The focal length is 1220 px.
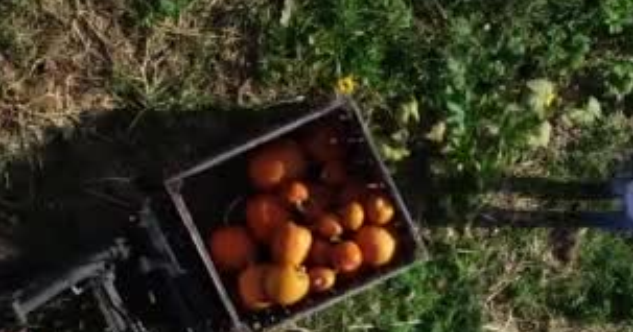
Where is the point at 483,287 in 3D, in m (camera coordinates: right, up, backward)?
(0.73, -0.53, -5.38)

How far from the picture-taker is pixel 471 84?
516 cm

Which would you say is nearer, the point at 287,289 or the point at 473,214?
the point at 287,289

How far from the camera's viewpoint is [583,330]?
217 inches

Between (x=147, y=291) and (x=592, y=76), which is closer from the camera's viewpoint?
(x=147, y=291)

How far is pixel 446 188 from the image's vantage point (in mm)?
5264

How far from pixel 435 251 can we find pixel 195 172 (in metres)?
1.34

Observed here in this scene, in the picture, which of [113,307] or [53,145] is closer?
[113,307]

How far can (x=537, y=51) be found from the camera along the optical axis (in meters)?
5.28

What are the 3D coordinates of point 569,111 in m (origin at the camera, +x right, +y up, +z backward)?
(1.08, 0.23, -5.34)

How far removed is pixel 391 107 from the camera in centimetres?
516

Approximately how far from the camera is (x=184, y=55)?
5.07m

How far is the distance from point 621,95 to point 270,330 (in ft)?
6.24

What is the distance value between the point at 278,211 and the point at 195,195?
0.49 metres

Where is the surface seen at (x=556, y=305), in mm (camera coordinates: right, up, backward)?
(1063, -623, -5496)

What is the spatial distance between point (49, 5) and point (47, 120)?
0.47 meters

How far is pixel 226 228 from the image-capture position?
15.2 ft

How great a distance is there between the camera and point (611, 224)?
5.20 meters

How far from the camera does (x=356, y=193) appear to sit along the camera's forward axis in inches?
181

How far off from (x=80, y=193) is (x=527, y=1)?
2.04m

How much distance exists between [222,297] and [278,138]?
73 centimetres
